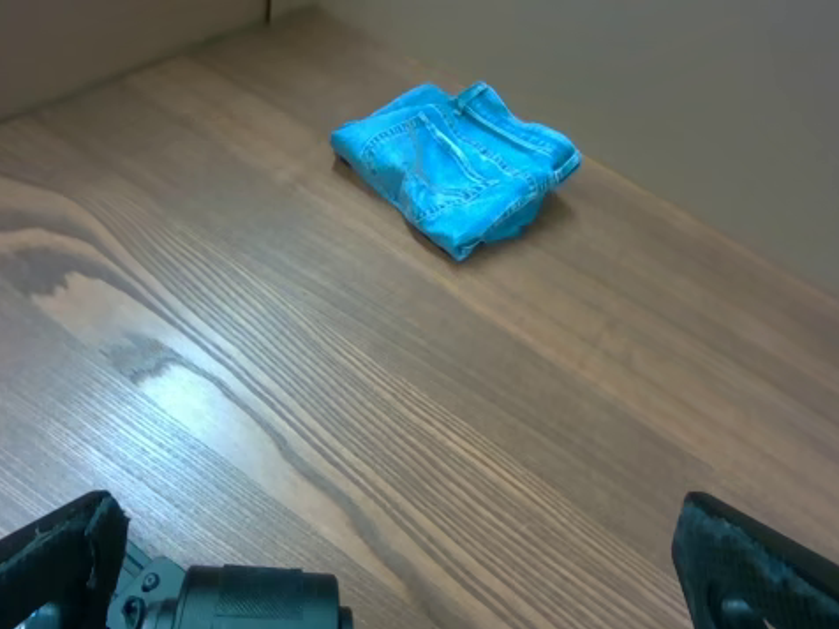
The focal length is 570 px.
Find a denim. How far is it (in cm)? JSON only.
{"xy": [462, 164], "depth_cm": 65.4}
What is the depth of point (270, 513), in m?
0.416
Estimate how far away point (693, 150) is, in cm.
73.4
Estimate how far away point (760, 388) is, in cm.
60.8
